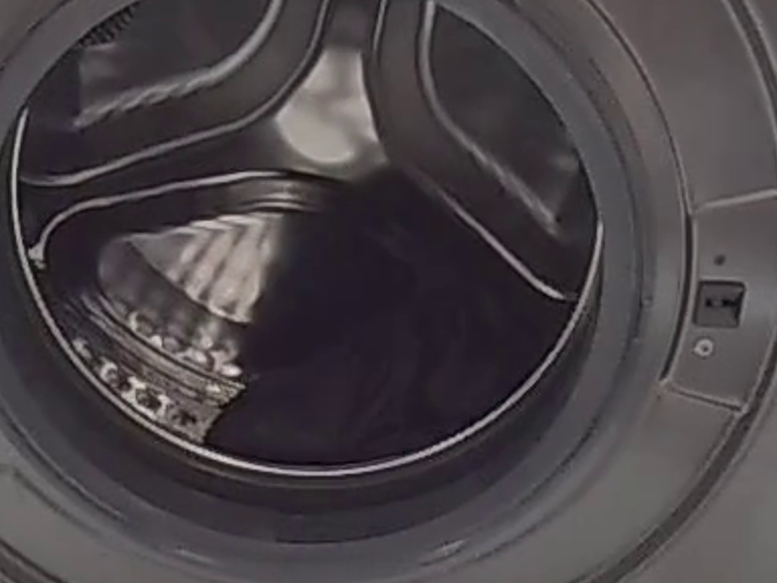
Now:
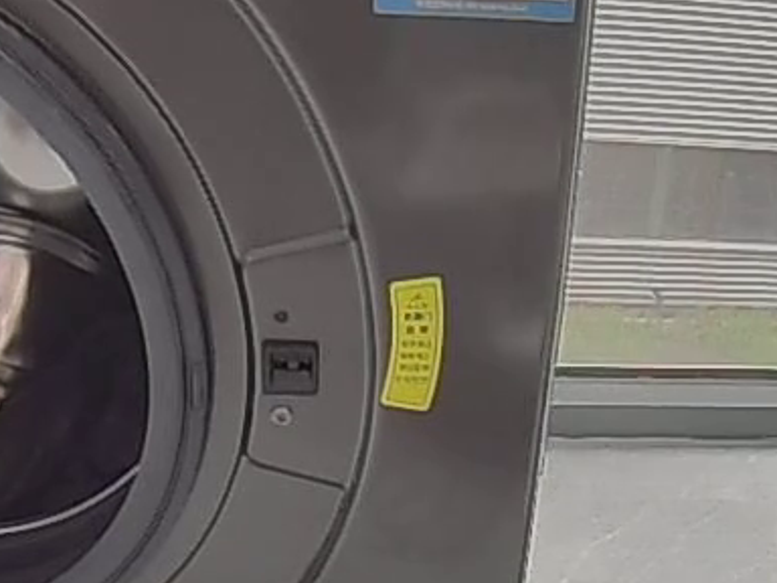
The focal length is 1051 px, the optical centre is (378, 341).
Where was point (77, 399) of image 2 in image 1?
[417, 348]
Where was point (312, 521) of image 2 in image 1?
[711, 441]
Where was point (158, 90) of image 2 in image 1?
[648, 63]
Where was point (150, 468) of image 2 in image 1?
[581, 397]
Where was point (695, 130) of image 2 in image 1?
out of view
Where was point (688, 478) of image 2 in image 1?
out of view
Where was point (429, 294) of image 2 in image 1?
out of view
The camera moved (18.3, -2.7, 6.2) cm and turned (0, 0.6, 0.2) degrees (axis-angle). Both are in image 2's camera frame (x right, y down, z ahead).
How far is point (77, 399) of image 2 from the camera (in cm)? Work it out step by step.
Same point in image 1: (417, 348)
Lens distortion: small
Without the rotation = (417, 348) rotated by (0, -0.6, -0.2) degrees = (406, 348)
Parallax in x = 406 − 77 = 329 px
Pixels from centre = 406 − 378 = 28 px
Depth = (focal length × move right − pixels from centre × move ahead) / parallax = (1051 × 18.3 − 28 × 6.2) / 329 = (19233.3 − 173.6) / 329 = 19059.7 / 329 = 57.9 cm
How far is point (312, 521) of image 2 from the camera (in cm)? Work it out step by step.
Same point in image 1: (711, 441)
Lens distortion: too large to triangulate
Depth by eye ≈ 43.1 cm
